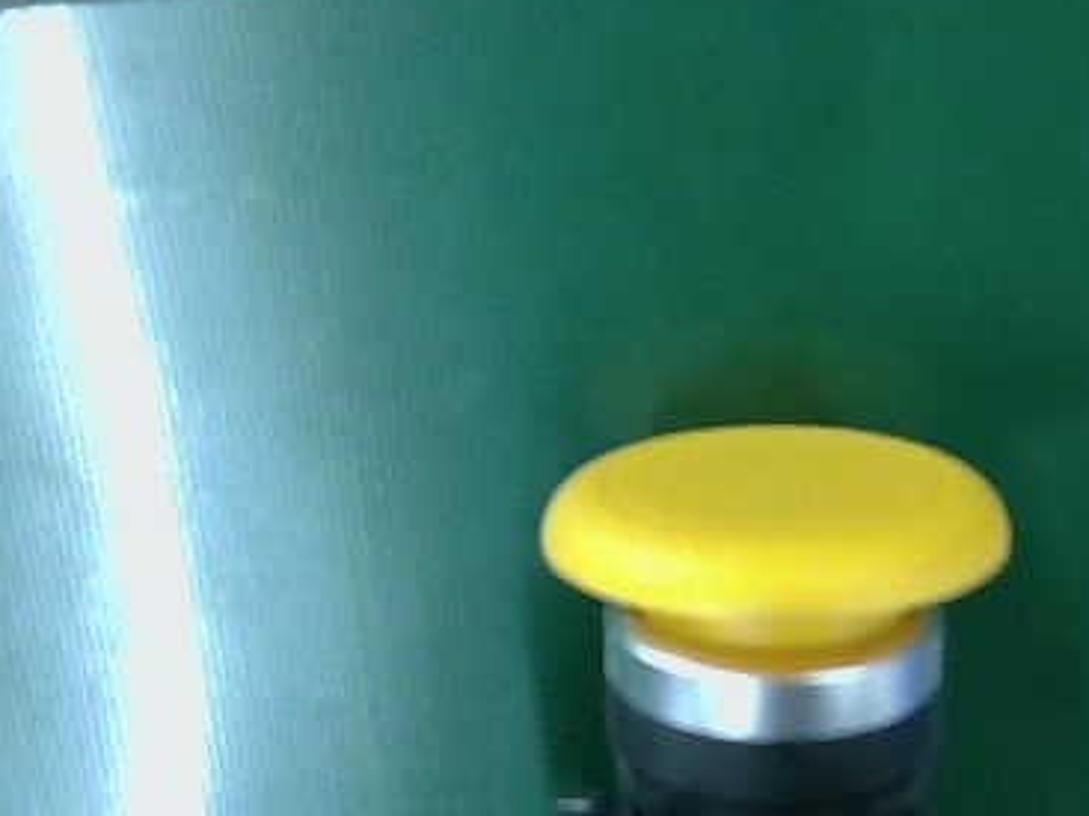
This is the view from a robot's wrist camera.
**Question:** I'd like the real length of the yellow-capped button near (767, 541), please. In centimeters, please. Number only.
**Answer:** 4.1

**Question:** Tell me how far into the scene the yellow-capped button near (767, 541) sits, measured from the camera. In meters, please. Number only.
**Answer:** 0.115

